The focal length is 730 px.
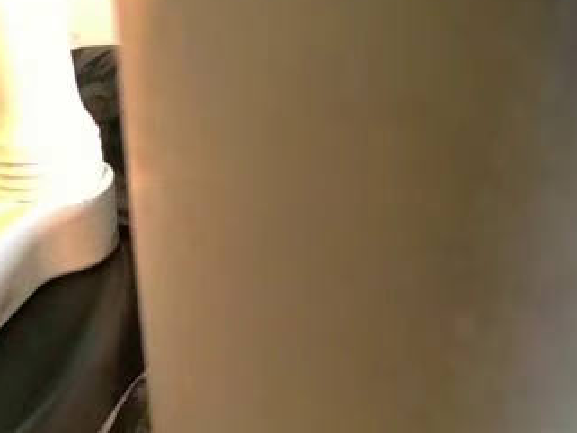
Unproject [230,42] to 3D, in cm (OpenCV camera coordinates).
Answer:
(-0.4, -1.1, 4.6)

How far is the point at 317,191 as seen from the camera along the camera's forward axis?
0.149 ft

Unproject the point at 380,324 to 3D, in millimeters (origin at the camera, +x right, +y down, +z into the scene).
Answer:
(6, 7, 48)

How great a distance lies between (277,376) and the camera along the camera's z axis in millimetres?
53

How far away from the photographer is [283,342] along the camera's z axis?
2.03 inches

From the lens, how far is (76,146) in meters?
0.30

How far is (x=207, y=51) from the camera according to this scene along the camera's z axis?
48 mm

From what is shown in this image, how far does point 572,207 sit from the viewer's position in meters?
0.04

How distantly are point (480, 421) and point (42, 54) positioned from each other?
274mm

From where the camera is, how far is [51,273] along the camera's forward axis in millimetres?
318

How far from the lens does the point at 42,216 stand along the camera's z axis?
306 mm

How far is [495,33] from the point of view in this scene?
4.1 centimetres

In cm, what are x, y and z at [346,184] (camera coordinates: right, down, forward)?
(0.4, -0.2, 4.5)

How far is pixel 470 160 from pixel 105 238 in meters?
0.30

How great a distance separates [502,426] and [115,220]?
30.9 centimetres
